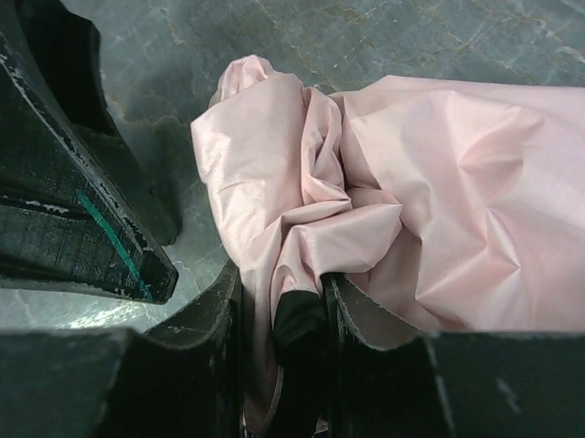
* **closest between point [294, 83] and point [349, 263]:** point [349, 263]
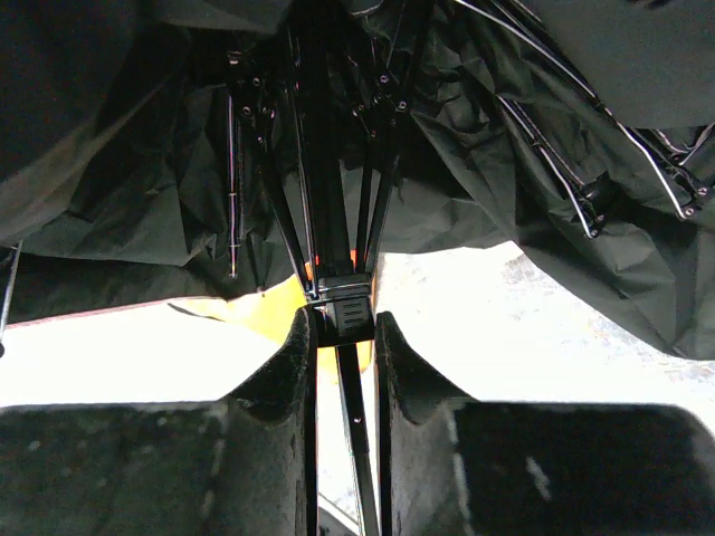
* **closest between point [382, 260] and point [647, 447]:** point [647, 447]
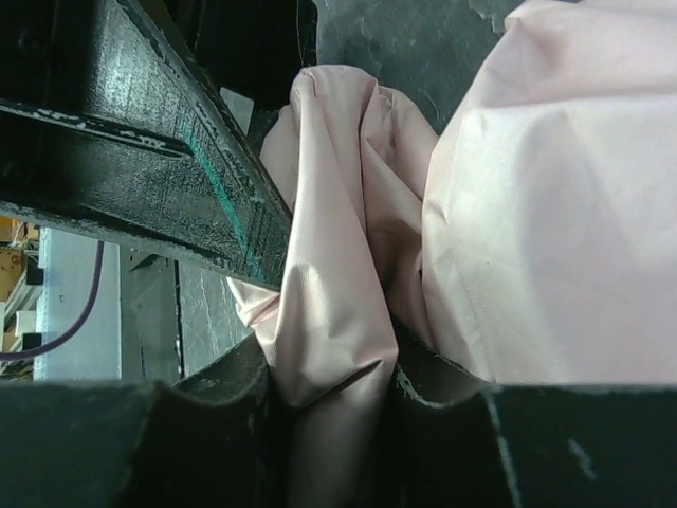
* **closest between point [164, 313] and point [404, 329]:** point [404, 329]
